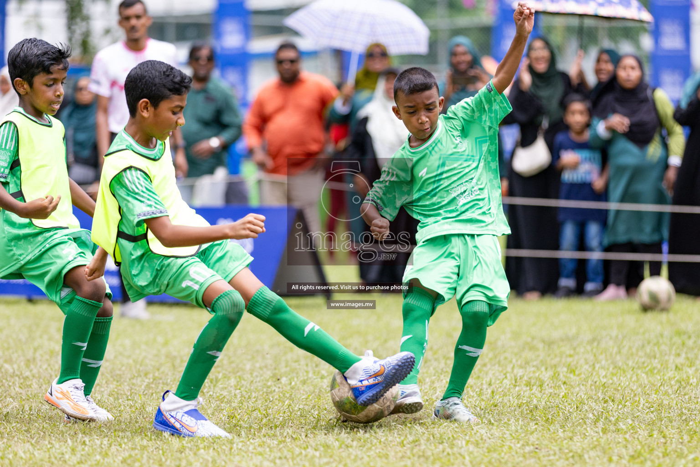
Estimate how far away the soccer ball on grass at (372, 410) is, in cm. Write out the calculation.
Opposite edges: (330, 388), (395, 404)
Real size across the line of sight ≈ 28.6 cm
Size in pixels = √((395 − 330)² + (404 − 388)²) = 67 px
Focal length ≈ 1670 px
Depth = focal length × real size ÷ size in pixels = 1670 × 28.6 ÷ 67 = 712.9 cm
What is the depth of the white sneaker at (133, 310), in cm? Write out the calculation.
Opposite edges: (120, 313), (148, 313)
Real size across the line of sight ≈ 25.9 cm
Size in pixels = 148 − 120 = 28 px
Depth = focal length × real size ÷ size in pixels = 1670 × 25.9 ÷ 28 = 1544.8 cm
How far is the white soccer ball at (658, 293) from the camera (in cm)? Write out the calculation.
Opposite edges: (636, 293), (675, 293)
Real size across the line of sight ≈ 33.6 cm
Size in pixels = 675 − 636 = 39 px
Depth = focal length × real size ÷ size in pixels = 1670 × 33.6 ÷ 39 = 1438.8 cm
